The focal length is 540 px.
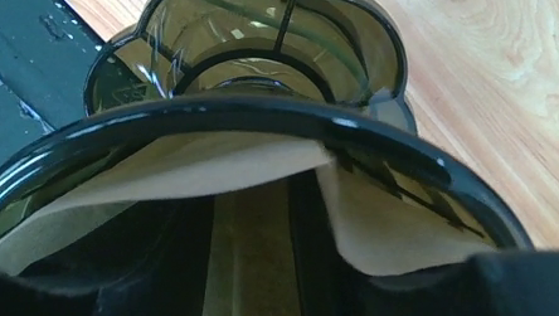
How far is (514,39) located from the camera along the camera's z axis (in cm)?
28.5

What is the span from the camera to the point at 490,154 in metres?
0.325

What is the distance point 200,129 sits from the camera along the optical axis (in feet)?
0.280

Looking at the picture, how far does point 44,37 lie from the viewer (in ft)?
0.959

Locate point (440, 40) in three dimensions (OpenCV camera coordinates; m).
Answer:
(0.085, -0.063, 0.286)

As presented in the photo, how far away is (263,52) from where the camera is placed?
13.7 centimetres

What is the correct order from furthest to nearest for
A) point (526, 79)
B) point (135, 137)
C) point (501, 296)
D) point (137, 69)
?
point (526, 79) > point (137, 69) > point (135, 137) > point (501, 296)

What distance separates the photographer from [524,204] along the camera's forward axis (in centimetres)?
34.4

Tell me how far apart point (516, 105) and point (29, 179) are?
0.280m

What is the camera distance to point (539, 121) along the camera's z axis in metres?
0.311

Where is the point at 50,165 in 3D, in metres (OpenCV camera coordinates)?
(-0.037, 0.001, 0.087)

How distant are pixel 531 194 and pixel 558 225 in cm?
3.2

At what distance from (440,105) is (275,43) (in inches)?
7.62

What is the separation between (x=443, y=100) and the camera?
30.6 centimetres

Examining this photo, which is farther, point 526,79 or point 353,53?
point 526,79

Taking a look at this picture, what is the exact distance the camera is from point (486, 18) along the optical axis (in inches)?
10.97

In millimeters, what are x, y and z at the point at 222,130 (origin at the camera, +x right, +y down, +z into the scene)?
(-9, -4, 86)

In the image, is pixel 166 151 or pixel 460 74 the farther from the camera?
pixel 460 74

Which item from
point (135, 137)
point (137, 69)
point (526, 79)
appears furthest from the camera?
point (526, 79)

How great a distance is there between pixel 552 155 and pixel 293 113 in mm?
286

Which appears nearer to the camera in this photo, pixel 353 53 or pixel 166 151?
pixel 166 151
